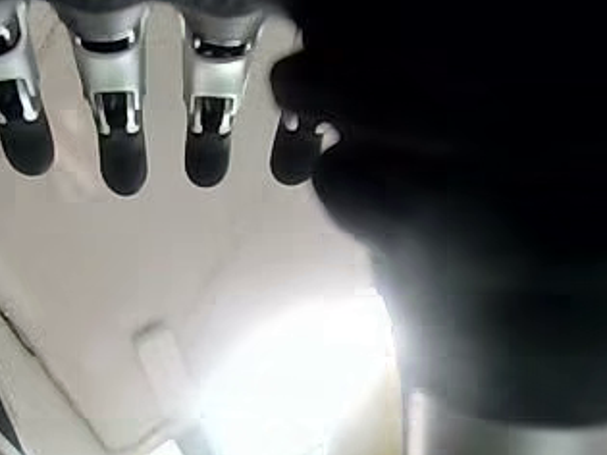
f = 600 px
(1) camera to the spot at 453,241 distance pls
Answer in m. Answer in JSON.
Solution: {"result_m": 0.053}
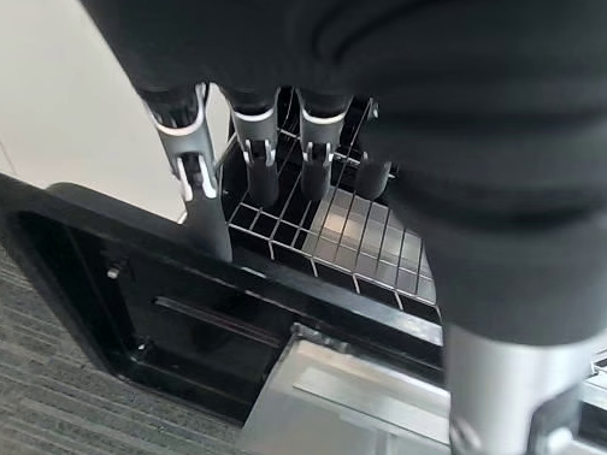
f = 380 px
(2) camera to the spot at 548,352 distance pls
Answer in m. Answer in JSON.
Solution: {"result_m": 0.058}
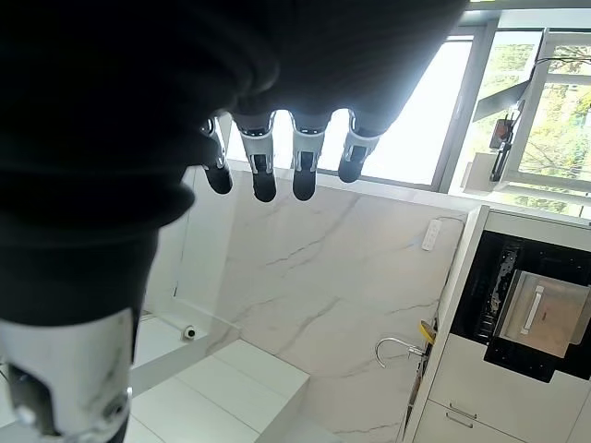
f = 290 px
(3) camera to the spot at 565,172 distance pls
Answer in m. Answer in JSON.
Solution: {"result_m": 1.454}
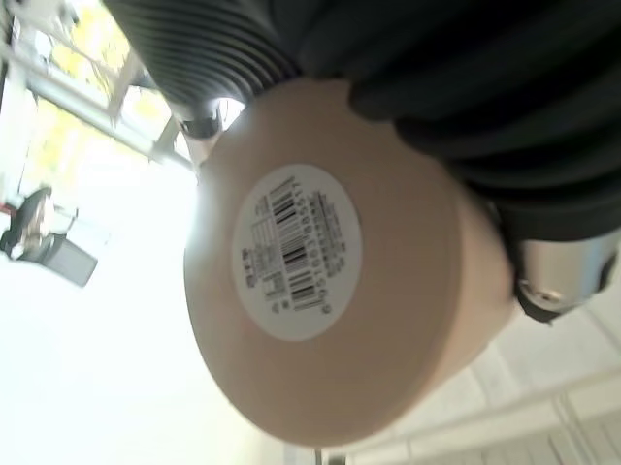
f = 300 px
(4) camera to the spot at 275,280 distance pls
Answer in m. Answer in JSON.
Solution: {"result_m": 0.077}
